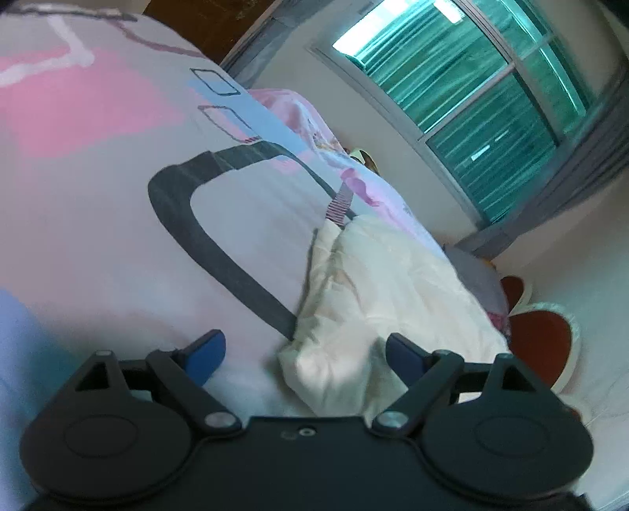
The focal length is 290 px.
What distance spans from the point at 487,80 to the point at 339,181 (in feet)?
5.499

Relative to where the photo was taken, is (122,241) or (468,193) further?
(468,193)

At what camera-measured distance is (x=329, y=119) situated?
156.0 centimetres

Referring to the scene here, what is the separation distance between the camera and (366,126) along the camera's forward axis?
1562 millimetres

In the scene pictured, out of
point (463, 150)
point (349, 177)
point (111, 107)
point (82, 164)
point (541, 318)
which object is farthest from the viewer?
point (463, 150)

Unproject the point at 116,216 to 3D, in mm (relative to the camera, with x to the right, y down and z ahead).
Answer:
(-109, -28, 140)

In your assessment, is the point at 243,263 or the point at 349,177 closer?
the point at 243,263

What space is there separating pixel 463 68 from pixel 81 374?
2.224 meters

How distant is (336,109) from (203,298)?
1.670 metres

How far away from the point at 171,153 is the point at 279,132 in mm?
231

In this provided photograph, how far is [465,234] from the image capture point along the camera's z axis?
5.971 ft

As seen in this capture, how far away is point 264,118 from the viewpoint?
1.281 feet

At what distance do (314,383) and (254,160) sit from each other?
0.239 meters

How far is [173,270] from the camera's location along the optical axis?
15.4cm

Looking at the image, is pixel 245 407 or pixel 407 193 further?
pixel 407 193

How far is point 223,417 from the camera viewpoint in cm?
6.1

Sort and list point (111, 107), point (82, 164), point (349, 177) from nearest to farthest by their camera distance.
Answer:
point (82, 164) < point (111, 107) < point (349, 177)

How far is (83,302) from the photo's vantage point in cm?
10.3

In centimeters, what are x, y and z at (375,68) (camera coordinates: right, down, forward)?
(42.4, -126.5, 153.1)

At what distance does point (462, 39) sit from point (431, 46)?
258 millimetres

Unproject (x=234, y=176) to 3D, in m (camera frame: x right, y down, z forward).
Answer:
(-0.067, -0.080, 0.249)

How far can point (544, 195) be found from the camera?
142.7 centimetres

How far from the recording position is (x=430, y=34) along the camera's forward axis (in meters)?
1.328
